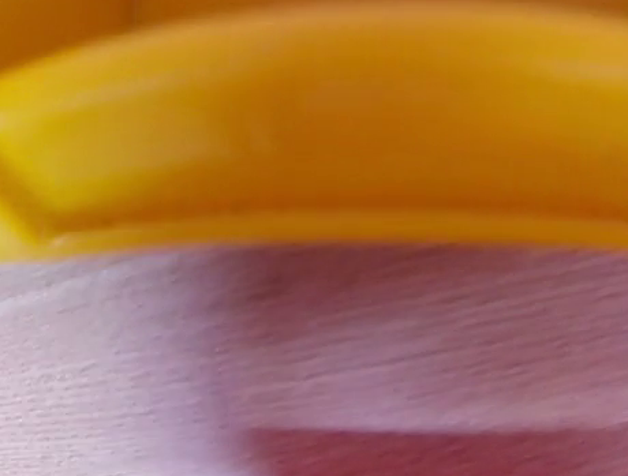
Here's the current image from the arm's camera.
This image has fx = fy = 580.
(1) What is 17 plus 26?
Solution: 17 plus 26 is 43.
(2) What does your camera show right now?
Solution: It shows a blurry close-up of a smooth yellow-orange object with a curved shape against a pale pinkish textured surface.
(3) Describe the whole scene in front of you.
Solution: A glossy, curved yellow-orange object fills the upper part of my view, and it looks blurry. Below it is a pale, finely textured surface with a pinkish tint. A darker reddish patch shows near the bottom edge.
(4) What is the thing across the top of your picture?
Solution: It's a shiny, curved yellow-orange object, but I can't tell exactly what it is.
(5) How much deeper does the spot at pixel (520, 0) sit in the image than the point located at (425, 127)? Use a full sentence.
Solution: Subtracting the depth of the point located at (425, 127) from that of the spot at pixel (520, 0) gives 30 mm.
(6) Give me the direct distance from the spot at pixel (459, 269) to the point located at (425, 127). Use a full sentence.
Solution: Measured in 3D, the distance from the spot at pixel (459, 269) to the point located at (425, 127) is 46 mm.
(7) Estimate the camera's range to the spot at pixel (71, 278). Use a full sentence.
Solution: The z-distance from the camera to the spot at pixel (71, 278) is 103 mm.
(8) Say the depth of the spot at pixel (343, 332). Use a full sentence.
Solution: Seen from the camera, the spot at pixel (343, 332) lies at a depth of 93 mm.
